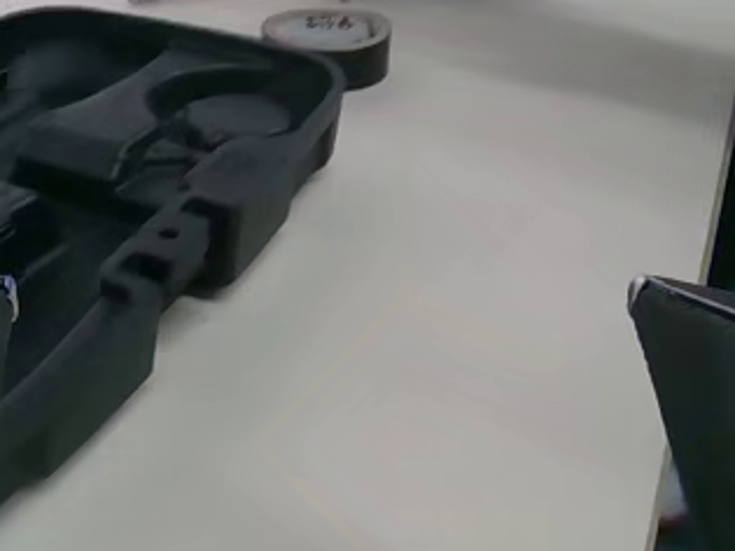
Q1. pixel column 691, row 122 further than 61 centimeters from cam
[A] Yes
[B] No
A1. B

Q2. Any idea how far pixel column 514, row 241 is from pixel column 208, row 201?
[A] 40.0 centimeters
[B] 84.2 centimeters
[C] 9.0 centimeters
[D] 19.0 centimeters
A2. C

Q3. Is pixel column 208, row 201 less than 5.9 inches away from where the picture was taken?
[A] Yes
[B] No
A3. B

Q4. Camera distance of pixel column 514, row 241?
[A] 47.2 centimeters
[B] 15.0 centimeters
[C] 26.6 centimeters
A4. C

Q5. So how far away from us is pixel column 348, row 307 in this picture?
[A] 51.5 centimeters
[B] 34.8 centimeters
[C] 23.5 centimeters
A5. C

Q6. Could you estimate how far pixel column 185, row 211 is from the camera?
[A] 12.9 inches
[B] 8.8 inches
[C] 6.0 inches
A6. B

